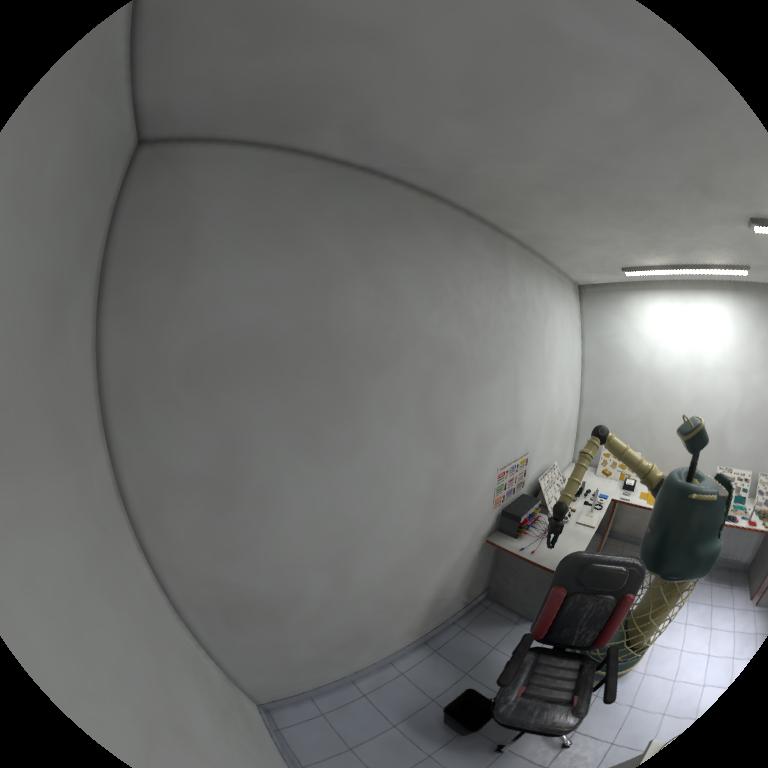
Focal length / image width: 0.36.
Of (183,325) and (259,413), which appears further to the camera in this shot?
(259,413)

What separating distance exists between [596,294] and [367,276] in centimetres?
249.7

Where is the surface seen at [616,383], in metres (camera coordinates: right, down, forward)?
(2.214, -0.005, 1.985)

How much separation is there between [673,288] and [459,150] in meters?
2.39

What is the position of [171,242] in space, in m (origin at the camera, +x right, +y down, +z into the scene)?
(-0.569, -0.379, 0.518)

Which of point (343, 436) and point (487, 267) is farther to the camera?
point (487, 267)

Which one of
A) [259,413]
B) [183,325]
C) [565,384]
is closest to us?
[183,325]

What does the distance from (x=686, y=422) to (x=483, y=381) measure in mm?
1066

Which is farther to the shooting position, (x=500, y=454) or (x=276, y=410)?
(x=500, y=454)

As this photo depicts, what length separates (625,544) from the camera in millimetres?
1725

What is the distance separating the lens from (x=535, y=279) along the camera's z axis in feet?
5.18

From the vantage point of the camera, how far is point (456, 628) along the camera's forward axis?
137.6 cm

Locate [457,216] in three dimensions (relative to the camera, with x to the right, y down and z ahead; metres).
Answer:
(0.346, -0.789, 1.109)

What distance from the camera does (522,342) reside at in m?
1.49

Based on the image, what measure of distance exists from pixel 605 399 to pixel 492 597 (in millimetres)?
2064

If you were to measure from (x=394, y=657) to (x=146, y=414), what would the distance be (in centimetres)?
189.2

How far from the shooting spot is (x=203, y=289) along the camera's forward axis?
59.4 centimetres

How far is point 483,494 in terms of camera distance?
4.533ft

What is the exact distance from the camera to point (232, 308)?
0.65 meters

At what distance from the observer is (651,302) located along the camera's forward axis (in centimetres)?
158.6

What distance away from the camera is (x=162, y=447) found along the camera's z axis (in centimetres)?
55.7

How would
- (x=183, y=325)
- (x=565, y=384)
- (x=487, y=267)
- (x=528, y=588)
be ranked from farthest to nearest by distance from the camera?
1. (x=565, y=384)
2. (x=528, y=588)
3. (x=487, y=267)
4. (x=183, y=325)

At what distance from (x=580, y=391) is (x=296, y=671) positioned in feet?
10.40
